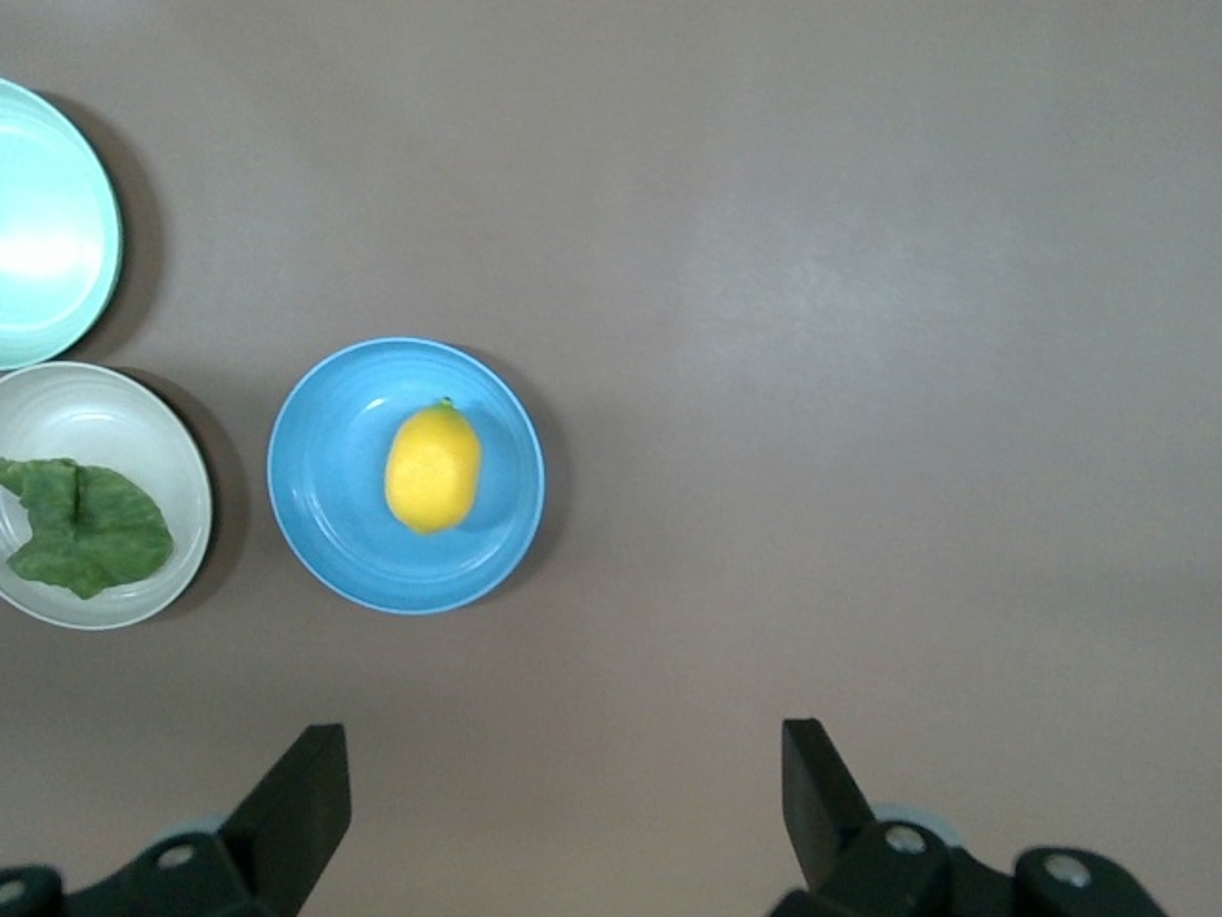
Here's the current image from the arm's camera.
**Question:** Would the horizontal pixel coordinate of the centre be larger than that of the leaf? Answer in JSON.
**Answer:** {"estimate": "yes"}

**Question:** Of right or left, which half of the picture lacks the leaf? Answer in JSON.
**Answer:** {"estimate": "right"}

**Question:** Would a computed width ratio of the blue plate at (337, 425) over the lemon below one be a mistake? Answer in JSON.
**Answer:** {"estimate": "yes"}

